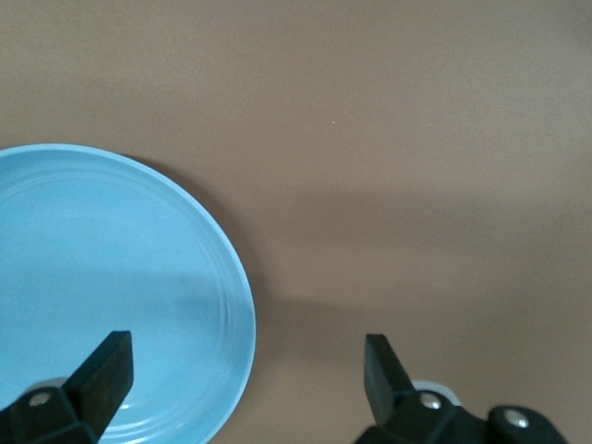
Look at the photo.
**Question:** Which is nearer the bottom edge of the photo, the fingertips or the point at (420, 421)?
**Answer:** The point at (420, 421) is nearer the bottom of the photo than the fingertips.

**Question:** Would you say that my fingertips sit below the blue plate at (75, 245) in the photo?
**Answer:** Yes.

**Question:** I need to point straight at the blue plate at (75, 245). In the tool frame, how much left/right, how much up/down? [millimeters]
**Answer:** Go 105 mm to the left and 25 mm up.

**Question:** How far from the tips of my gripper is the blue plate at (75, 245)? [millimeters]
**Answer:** It measures 128 mm.

